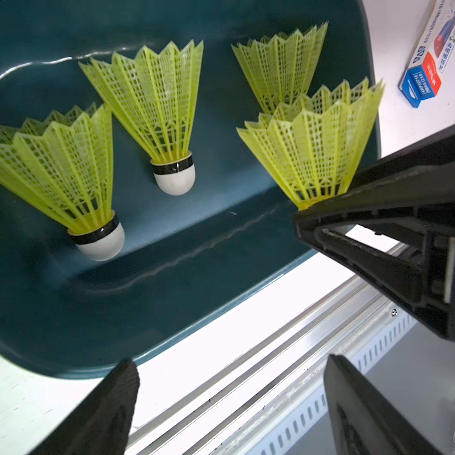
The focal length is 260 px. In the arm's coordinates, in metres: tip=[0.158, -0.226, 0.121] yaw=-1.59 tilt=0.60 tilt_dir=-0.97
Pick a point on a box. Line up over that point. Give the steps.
Box: at (33, 315)
Going straight down, the gripper lands at: (190, 311)
Error right in the image ≈ -0.070 m
Error up in the image ≈ 0.008 m
Image right, in the arm's axes = (cos(yaw), sin(yaw)) = (cos(-1.59), sin(-1.59)) = (-0.019, -1.000)
Image up, in the arm's axes = (-sin(yaw), cos(yaw)) = (1.000, -0.019)
Move = error right · image right + error up · image up = -0.070 · (-0.019, -1.000) + 0.008 · (1.000, -0.019) = (0.009, 0.070) m
New position = tip + move = (0.158, -0.226) + (0.009, 0.070) = (0.167, -0.156) m
Distance to move = √(0.009² + 0.070²) = 0.071 m
Lined up before the move (within 0.02 m)? 0.071 ≥ 0.02, so no
